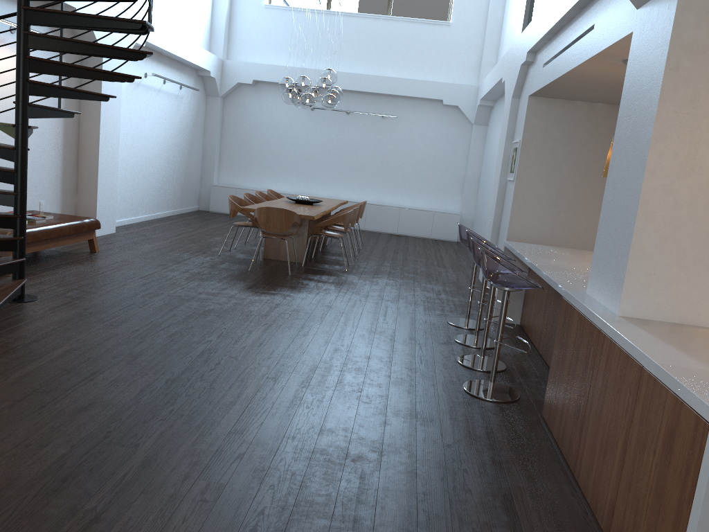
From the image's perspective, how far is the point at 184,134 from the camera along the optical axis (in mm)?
12618

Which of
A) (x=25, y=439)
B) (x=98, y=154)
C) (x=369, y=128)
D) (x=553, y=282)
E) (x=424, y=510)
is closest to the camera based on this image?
(x=424, y=510)

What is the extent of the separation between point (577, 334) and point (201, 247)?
21.6 feet

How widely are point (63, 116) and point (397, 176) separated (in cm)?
886

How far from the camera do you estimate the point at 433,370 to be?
15.4 ft

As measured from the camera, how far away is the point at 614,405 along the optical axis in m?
2.79

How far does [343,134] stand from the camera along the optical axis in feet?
45.2

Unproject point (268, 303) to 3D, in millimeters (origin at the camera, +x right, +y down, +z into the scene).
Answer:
(-870, 374, 6198)

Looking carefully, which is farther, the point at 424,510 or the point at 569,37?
the point at 569,37

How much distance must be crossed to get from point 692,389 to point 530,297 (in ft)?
13.3

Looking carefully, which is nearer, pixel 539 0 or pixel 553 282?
pixel 553 282

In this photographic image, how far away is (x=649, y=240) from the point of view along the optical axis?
3165 mm

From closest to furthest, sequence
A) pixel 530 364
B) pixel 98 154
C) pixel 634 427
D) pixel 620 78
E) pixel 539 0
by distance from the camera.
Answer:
1. pixel 634 427
2. pixel 530 364
3. pixel 620 78
4. pixel 539 0
5. pixel 98 154

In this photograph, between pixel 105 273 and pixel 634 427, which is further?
pixel 105 273

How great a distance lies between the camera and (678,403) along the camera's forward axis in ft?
7.19

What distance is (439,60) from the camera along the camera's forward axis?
525 inches

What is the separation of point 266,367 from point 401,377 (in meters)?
0.98

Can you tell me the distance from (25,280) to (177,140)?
7504 millimetres

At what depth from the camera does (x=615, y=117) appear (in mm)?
7332

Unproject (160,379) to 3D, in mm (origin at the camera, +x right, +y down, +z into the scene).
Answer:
(-1238, 724, 3926)

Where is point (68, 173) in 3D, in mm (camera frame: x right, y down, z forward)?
(-3979, -1288, 8555)

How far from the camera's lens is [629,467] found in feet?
8.35

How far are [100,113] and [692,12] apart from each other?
773cm
